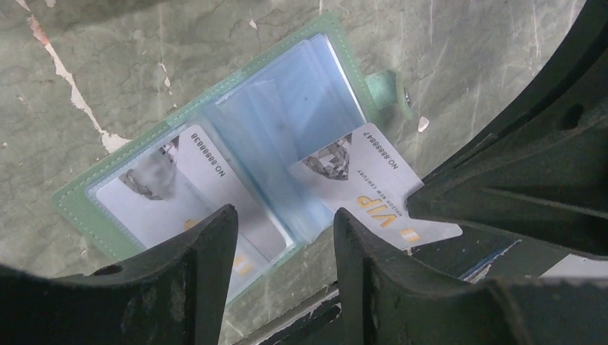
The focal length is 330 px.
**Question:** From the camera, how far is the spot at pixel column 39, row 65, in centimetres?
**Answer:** 12.8 cm

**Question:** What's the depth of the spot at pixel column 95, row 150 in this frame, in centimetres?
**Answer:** 14.3 cm

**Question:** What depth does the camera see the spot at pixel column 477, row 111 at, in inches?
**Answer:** 9.3 in

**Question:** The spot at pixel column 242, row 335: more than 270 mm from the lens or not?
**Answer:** no

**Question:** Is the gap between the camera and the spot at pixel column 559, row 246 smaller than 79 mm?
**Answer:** no

